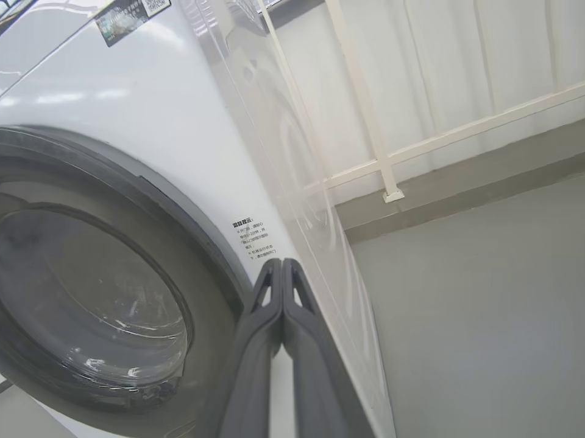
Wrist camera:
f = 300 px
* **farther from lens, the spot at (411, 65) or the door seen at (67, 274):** the spot at (411, 65)
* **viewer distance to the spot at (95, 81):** 25 cm
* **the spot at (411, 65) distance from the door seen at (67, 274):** 119 cm
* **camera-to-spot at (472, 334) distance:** 64 cm
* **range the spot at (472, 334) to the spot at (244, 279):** 58 cm
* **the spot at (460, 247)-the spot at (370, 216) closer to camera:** the spot at (460, 247)
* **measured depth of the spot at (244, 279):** 30 cm
